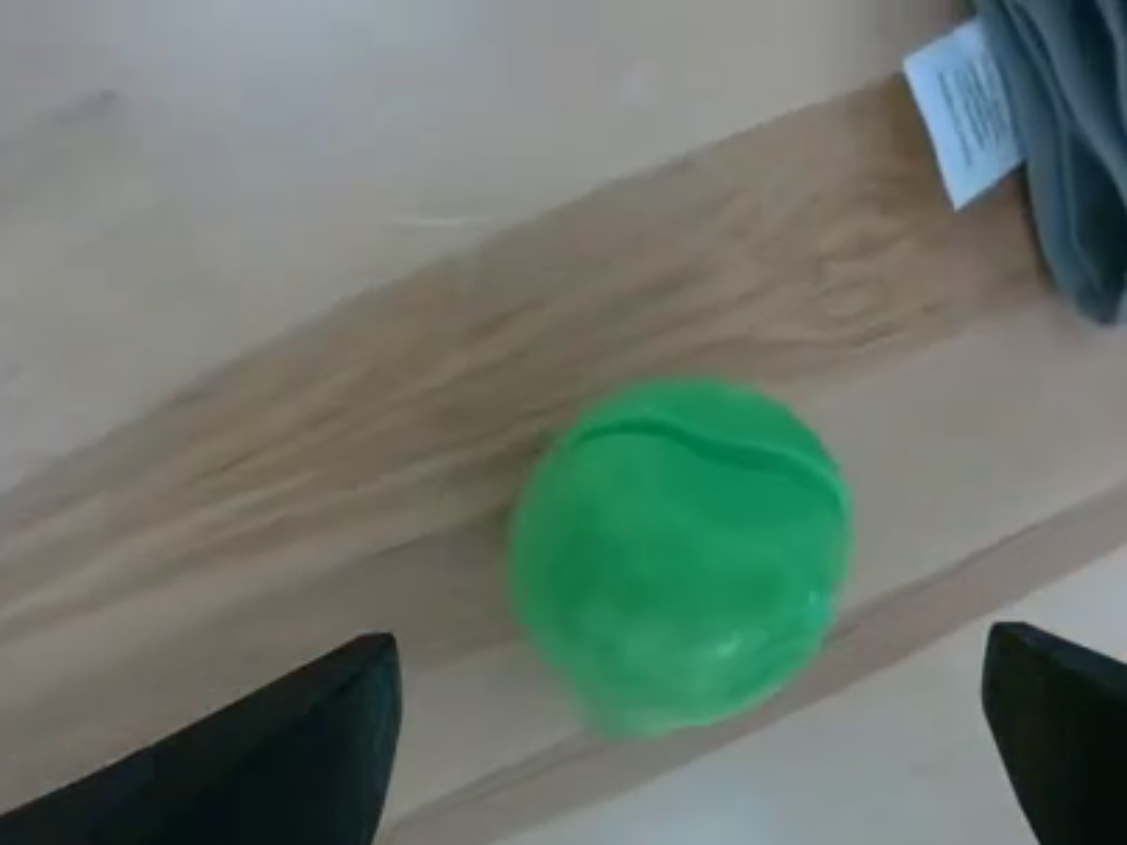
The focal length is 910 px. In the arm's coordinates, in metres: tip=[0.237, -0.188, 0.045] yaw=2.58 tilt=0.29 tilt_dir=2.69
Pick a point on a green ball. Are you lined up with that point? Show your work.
Green ball: pixel (682, 528)
Where the gripper would land: (664, 638)
Offset right in the picture ≈ 0.004 m
Offset up in the picture ≈ 0.013 m
Picture right, in the arm's axes = (cos(yaw), sin(yaw)) = (cos(2.58), sin(2.58)) = (-0.846, 0.533)
Picture up, in the arm's axes = (-sin(yaw), cos(yaw)) = (-0.533, -0.846)
Move = offset right · picture right + offset up · picture up = 0.004 · (-0.846, 0.533) + 0.013 · (-0.533, -0.846) = (-0.010, -0.009) m
Target = tip + move = (0.237, -0.188) + (-0.010, -0.009) = (0.227, -0.197) m
Distance to move = √((-0.010)² + (-0.009)²) = 0.013 m
Lined up (within 0.02 m)? 0.013 < 0.02, so yes
